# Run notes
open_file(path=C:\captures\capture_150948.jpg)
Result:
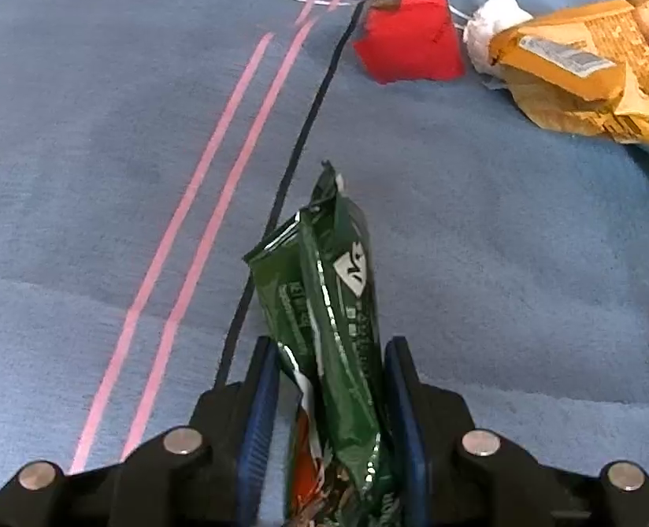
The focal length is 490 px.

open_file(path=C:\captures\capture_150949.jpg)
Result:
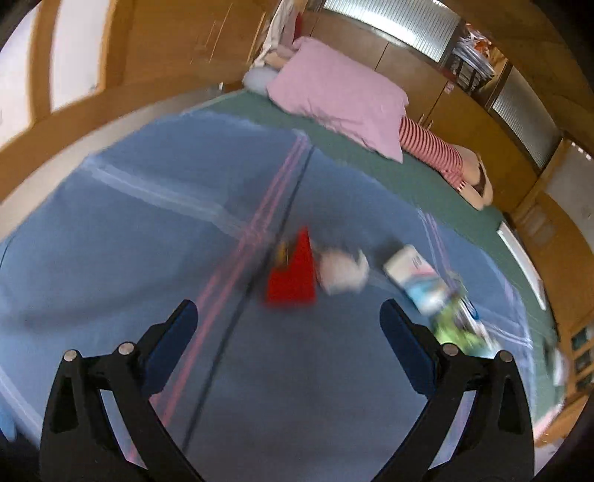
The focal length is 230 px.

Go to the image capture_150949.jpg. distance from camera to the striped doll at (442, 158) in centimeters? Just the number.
77.7

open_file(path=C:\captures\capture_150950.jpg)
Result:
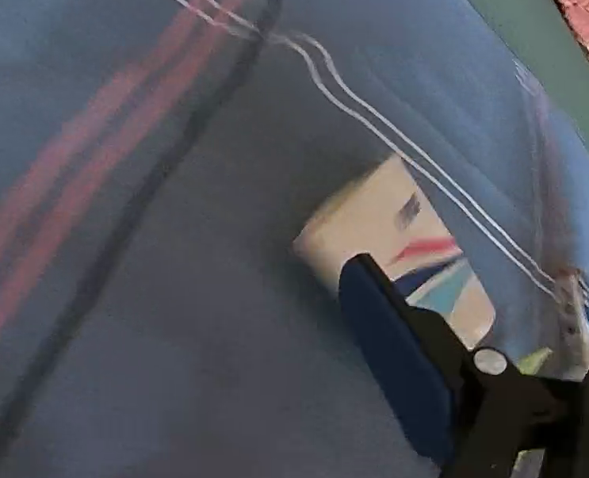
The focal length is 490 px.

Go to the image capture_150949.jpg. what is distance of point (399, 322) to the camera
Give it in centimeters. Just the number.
8.6

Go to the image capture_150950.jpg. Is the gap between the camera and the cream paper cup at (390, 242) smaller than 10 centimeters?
nope

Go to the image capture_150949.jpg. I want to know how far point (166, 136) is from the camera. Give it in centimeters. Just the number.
33.5

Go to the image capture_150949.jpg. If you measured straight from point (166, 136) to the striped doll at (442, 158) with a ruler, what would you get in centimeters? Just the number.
100.6

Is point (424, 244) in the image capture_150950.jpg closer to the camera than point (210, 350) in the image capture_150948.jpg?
nope

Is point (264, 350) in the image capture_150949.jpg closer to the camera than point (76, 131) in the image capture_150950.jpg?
nope

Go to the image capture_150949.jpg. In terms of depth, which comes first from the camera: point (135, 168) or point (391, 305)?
point (391, 305)

